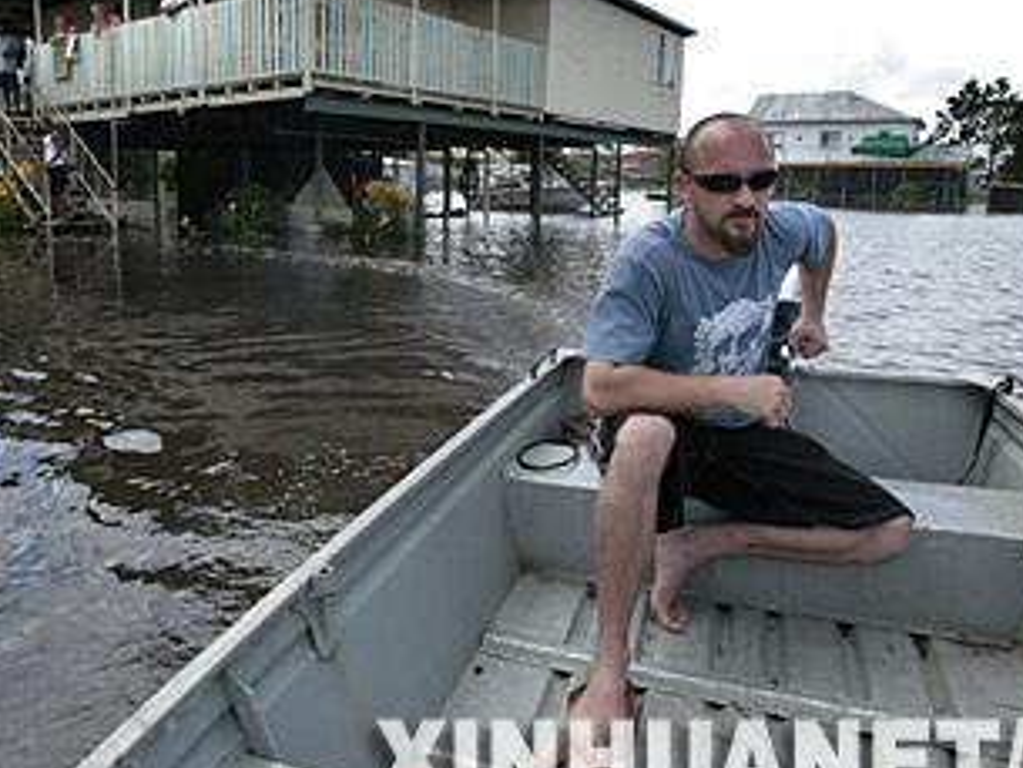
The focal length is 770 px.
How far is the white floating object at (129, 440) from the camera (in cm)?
437.5
